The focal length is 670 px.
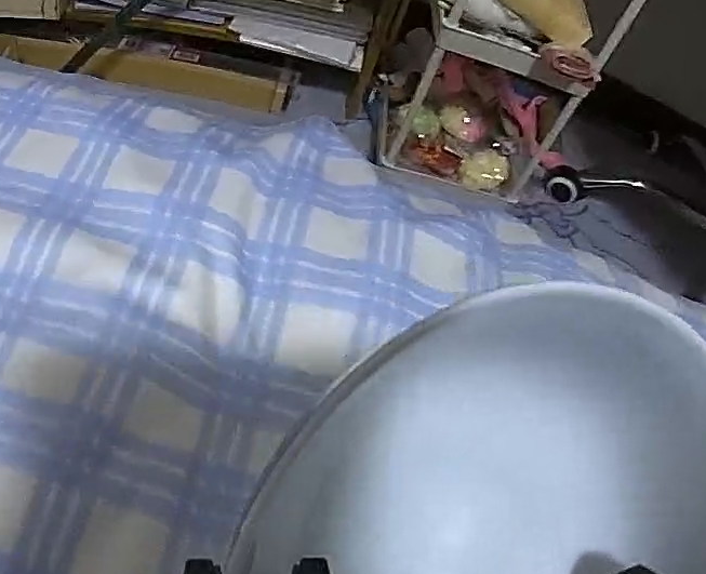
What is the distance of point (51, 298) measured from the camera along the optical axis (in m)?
0.24

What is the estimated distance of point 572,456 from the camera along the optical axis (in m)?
0.14

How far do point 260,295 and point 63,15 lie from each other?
0.78 meters

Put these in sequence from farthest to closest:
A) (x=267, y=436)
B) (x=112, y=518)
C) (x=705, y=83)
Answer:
(x=705, y=83) → (x=267, y=436) → (x=112, y=518)

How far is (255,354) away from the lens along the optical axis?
0.26m

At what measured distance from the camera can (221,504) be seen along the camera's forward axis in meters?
0.22

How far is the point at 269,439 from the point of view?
24.4 centimetres

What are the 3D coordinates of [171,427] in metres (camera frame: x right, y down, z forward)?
(-0.065, 0.050, 0.231)

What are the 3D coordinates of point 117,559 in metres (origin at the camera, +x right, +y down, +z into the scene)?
(-0.077, 0.088, 0.196)

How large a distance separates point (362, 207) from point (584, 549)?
0.22 metres

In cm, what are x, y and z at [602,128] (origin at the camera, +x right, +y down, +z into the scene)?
(48.2, -31.8, 120.4)

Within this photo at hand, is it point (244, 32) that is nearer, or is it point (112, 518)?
point (112, 518)

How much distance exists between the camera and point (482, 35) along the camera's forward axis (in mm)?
701

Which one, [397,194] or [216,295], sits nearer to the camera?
[216,295]

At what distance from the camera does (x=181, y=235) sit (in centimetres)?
27.7

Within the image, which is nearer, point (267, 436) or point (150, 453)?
point (150, 453)

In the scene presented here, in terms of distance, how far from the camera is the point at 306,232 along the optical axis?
304 mm

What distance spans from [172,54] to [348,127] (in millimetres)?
283

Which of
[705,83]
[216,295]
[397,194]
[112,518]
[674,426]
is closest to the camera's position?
[674,426]

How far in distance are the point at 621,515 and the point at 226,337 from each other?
17.0cm

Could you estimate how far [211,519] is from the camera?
217 mm

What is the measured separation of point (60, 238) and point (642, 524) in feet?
0.78

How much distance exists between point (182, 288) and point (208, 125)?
0.11 m
